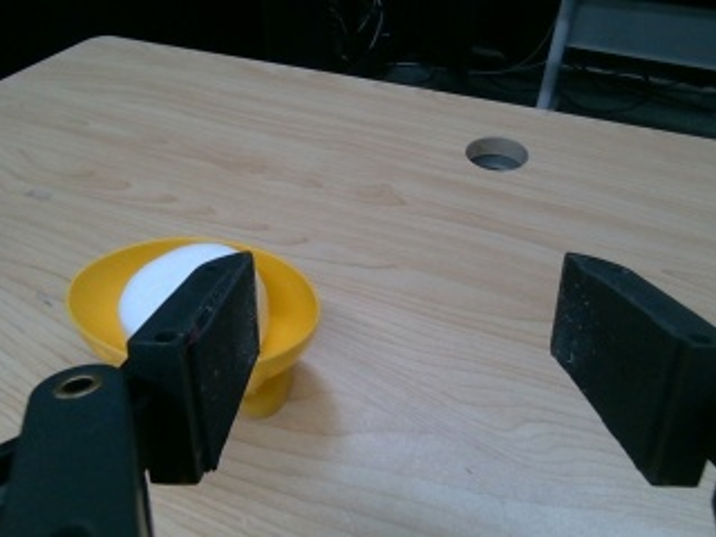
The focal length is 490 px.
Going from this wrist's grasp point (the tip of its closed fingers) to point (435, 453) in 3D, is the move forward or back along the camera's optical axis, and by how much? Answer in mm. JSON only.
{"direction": "forward", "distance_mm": 114}

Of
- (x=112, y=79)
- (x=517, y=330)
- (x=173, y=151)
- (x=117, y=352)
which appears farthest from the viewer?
(x=112, y=79)

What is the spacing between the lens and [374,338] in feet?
0.894

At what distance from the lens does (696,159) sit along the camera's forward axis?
37.3cm

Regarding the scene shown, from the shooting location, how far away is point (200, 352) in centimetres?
7.2

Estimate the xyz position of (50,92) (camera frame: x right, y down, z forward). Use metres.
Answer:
(-0.324, -0.185, 0.515)

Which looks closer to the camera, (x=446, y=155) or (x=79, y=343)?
(x=79, y=343)

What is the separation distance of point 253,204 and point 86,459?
12.67 inches

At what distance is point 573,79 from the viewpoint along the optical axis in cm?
177.3

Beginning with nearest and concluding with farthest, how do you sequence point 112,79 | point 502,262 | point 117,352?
point 117,352 → point 502,262 → point 112,79

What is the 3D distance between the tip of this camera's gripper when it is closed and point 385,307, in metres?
0.176

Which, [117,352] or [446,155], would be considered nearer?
[117,352]

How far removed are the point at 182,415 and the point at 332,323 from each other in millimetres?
212

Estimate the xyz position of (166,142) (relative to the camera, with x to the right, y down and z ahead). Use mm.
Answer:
(-170, -112, 434)

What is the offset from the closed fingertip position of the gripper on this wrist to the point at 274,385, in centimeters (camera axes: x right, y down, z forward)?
(-5.2, 5.1, 12.6)

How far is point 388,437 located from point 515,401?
66mm

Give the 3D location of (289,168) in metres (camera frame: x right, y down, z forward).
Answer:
(-0.055, -0.080, 0.394)

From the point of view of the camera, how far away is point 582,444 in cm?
22.4

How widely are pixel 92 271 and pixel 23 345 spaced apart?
0.278ft

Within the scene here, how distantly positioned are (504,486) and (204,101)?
434 mm

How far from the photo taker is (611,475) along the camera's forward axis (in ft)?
0.701

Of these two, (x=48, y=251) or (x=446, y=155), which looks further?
(x=446, y=155)

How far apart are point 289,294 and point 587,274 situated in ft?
0.550

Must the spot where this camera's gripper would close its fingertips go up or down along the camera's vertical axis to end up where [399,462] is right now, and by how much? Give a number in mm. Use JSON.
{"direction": "down", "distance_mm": 83}

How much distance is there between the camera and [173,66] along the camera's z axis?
54.4cm

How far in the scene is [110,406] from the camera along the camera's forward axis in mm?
61

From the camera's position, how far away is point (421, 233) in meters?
0.331
